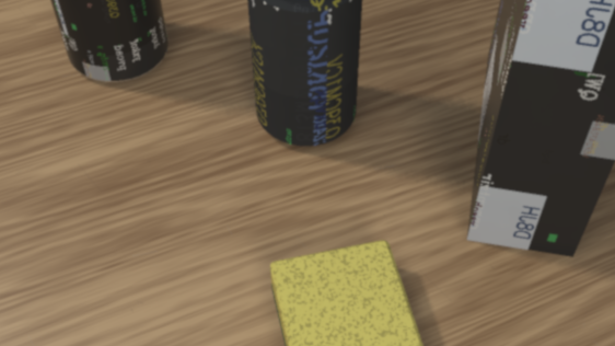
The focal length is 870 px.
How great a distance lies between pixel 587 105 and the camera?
15.89 inches

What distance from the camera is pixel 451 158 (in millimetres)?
545

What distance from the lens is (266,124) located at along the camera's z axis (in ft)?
1.790

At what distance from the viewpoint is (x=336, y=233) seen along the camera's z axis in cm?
51.0

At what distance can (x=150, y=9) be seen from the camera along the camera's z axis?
0.556 meters

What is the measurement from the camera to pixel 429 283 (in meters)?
0.489

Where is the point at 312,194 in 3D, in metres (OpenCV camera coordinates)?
(0.003, 0.013, 0.528)

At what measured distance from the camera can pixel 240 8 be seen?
63.2 cm

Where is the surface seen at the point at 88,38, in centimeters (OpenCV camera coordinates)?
(-13.5, -8.2, 55.2)

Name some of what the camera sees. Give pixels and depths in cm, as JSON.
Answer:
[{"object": "jar", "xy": [304, 29], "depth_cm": 46.8}, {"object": "box", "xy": [570, 71], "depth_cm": 39.0}]

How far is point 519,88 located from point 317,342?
0.525 feet

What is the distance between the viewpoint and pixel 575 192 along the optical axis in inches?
17.84
